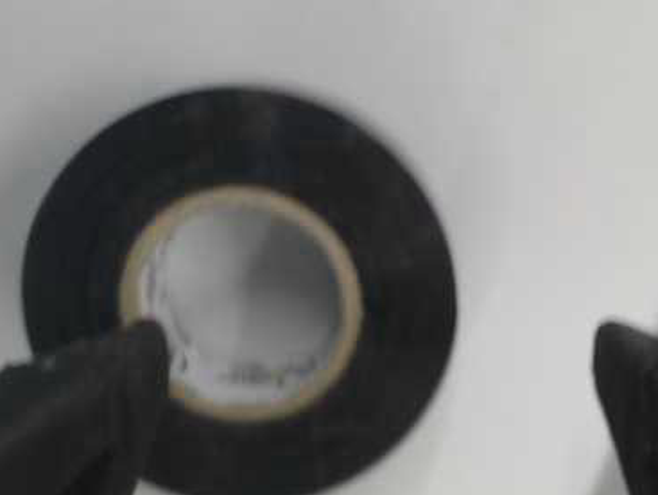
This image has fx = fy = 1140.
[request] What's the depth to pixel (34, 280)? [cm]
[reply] ~18.1 centimetres
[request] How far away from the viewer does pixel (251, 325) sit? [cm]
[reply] ~19.2 centimetres
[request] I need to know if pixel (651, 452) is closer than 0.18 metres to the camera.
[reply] yep
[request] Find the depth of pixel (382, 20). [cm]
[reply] ~19.5 centimetres
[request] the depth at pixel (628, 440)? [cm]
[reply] ~14.8 centimetres
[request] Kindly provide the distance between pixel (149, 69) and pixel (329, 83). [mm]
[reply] ~31 millimetres
